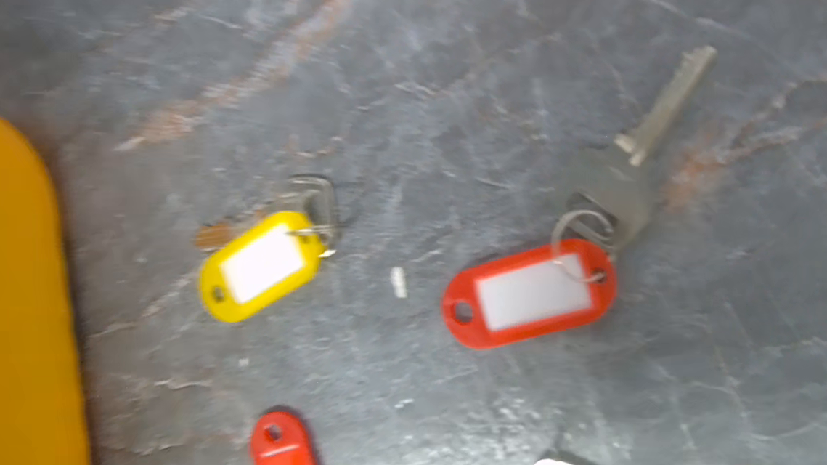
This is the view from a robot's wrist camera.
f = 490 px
Could a parallel gripper set to 2in close around the yellow tag located at [263, 265]? (Y/N) Answer: Y.
